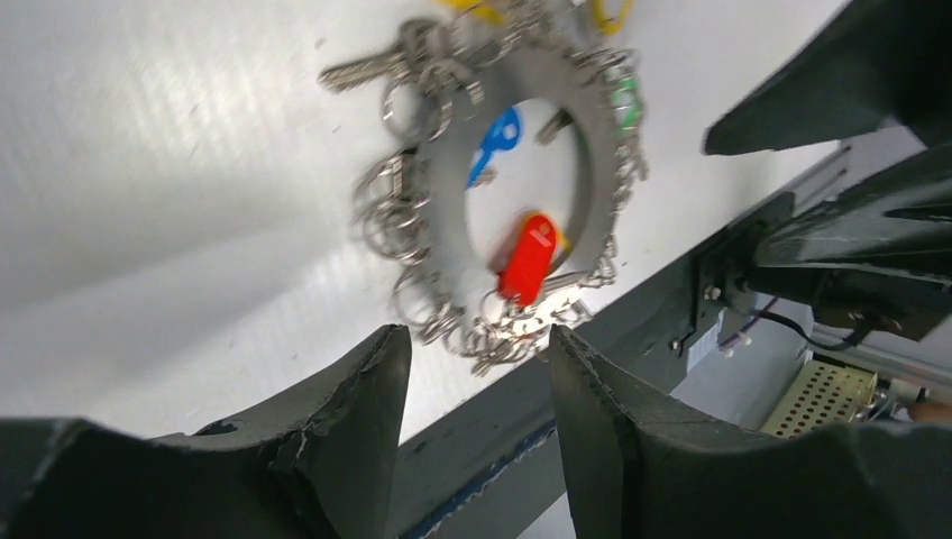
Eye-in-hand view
<question>is the red tag at (x=523, y=274) right of the gripper? (yes/no)</question>
<answer>yes</answer>
<question>is the silver key at (x=394, y=62) to the right of the robot's gripper? (yes/no)</question>
<answer>no</answer>
<question>Toward the silver key at (x=394, y=62), does the red tag at (x=523, y=274) need to move up or down in the image?</question>
<answer>up</answer>
<question>Is a 1.5 in forward movement of the gripper going to undershoot the red tag at (x=523, y=274) with the fingertips? (yes/no)</question>
<answer>yes</answer>
